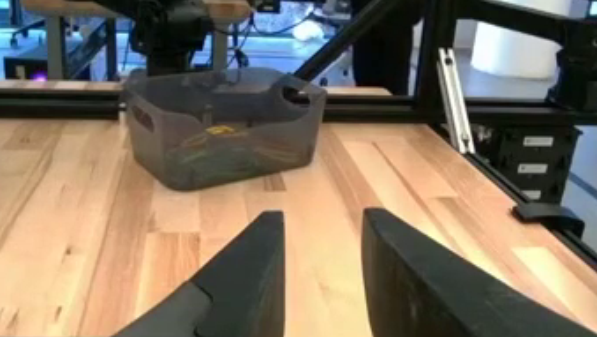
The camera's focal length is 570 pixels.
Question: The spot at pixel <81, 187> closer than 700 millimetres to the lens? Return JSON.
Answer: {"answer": true}

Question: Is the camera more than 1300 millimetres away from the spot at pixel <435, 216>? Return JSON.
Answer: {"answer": false}

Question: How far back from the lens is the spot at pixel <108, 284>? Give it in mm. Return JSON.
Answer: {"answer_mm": 414}

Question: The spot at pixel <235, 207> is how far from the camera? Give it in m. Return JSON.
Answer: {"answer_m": 0.539}

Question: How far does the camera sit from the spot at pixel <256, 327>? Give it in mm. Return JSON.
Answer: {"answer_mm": 66}

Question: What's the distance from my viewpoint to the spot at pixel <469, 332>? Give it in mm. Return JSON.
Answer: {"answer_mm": 64}

